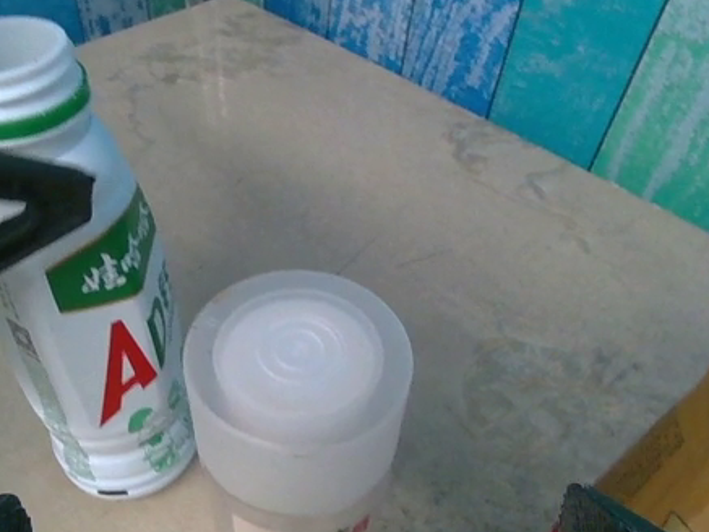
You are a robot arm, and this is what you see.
Seen from the camera, in which direction would pushing the wide translucent whitish cap at 297,357 sideways first bring it nearer to the white bottle at 81,313: left or right?
A: left B: right
Answer: A: left
If you extend the line from the white bottle at 81,313 through the wide translucent whitish cap at 297,357 beyond the wide translucent whitish cap at 297,357, does it keep heading left or right horizontally?
A: right B: left
Answer: A: right
